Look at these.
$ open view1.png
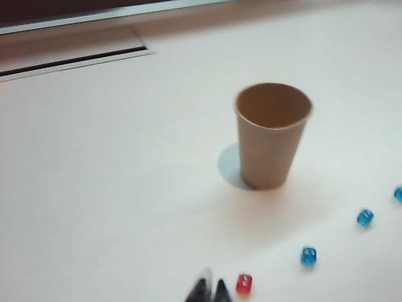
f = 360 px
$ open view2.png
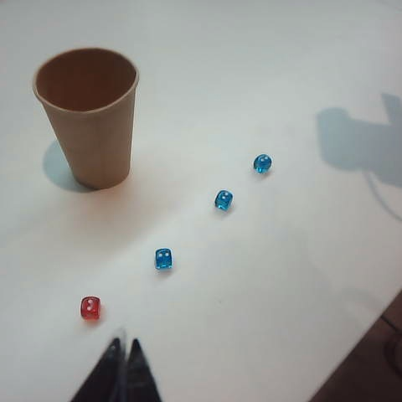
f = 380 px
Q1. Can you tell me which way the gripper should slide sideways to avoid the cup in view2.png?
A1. Right

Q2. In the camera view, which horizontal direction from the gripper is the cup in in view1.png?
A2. Right

